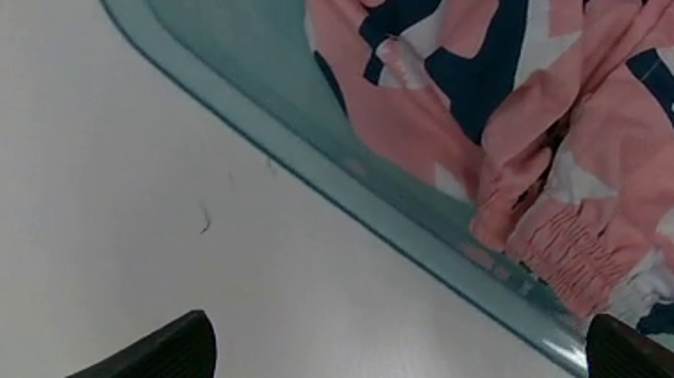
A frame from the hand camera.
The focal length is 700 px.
Prompt: Moving the salmon pink shorts located at <639, 54> the greatest distance sideways to touch a side border, which border, left or right, would it touch?
Response: left

Prompt: If the centre marker had to be moved to sit on the teal tub located at <177, 18>, should the marker go right or left?
Response: left

Prompt: Someone directly in front of the camera, looking back at it, wants to face the salmon pink shorts located at <639, 54>. Should they turn right or left?
Response: left

